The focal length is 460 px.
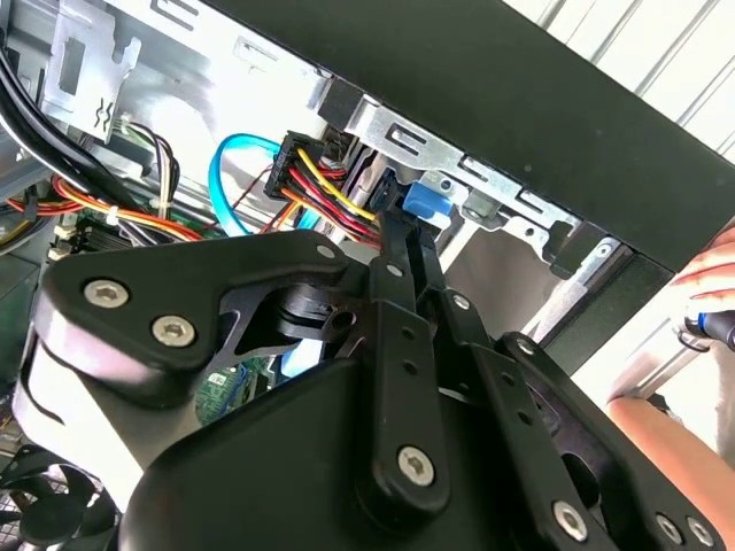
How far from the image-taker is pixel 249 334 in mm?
109

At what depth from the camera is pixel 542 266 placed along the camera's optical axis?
7.49 inches

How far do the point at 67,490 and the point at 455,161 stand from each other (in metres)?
0.388

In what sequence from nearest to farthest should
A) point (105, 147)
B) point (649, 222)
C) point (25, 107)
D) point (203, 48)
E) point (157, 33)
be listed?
point (203, 48) → point (649, 222) → point (25, 107) → point (157, 33) → point (105, 147)

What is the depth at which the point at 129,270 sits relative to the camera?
0.255ft

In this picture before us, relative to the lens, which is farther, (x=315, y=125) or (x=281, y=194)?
(x=315, y=125)

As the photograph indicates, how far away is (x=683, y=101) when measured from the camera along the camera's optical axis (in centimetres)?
29.5

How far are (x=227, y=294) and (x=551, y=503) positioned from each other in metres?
0.065

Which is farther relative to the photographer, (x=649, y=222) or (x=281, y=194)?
(x=281, y=194)

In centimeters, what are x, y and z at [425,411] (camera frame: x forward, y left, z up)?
(7.6, -1.0, -2.3)

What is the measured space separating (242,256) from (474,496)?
6.3 cm

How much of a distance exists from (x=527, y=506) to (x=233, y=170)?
0.286 meters

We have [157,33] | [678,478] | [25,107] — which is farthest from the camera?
[678,478]

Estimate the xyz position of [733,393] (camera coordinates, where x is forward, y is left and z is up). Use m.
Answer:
(0.432, -0.353, -0.116)

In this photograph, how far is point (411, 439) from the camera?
70 millimetres

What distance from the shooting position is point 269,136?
0.295 metres

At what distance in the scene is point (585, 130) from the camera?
12.6cm

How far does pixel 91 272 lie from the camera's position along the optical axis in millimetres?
73

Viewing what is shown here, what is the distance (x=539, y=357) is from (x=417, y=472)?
6.2 centimetres

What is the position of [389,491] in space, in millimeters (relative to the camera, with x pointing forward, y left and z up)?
(61, -3, -29)

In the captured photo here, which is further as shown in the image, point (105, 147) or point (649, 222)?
point (105, 147)

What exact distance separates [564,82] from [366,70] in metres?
0.053

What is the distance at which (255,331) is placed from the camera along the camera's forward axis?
0.110m
